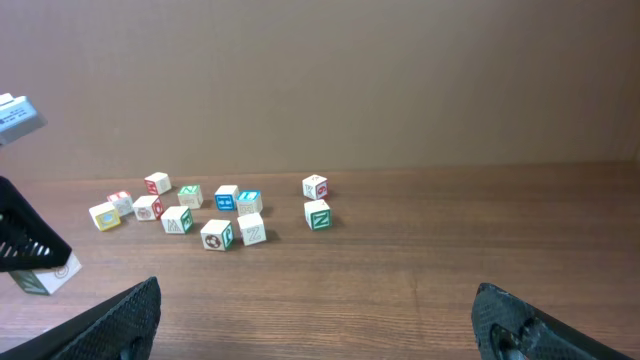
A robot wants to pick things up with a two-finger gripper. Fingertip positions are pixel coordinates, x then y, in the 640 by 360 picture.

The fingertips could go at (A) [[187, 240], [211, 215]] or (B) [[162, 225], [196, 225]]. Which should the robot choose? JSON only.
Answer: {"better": "B", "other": "misses"}

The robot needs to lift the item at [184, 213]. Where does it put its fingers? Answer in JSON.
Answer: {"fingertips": [[166, 236], [195, 216]]}

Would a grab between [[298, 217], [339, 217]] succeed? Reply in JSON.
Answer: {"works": true}

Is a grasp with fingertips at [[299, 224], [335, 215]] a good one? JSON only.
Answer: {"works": true}

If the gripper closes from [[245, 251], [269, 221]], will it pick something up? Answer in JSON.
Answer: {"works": true}

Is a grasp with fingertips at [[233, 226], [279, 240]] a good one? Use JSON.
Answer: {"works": true}

